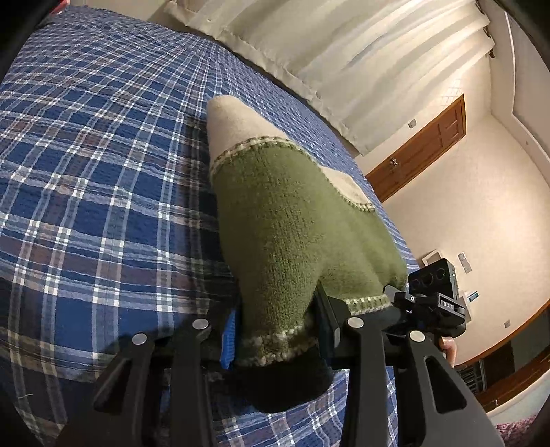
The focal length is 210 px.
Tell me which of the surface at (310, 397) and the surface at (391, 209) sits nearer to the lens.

The surface at (310, 397).

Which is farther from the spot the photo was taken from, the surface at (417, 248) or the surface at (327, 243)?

The surface at (417, 248).

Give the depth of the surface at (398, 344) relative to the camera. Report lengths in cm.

6.6 cm.

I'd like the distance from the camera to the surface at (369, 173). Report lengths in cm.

193.6 cm.

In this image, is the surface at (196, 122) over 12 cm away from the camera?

Yes.

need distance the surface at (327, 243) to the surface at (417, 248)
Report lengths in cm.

252.2 cm.

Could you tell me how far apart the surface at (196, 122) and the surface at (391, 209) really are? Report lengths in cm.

257.6 cm.

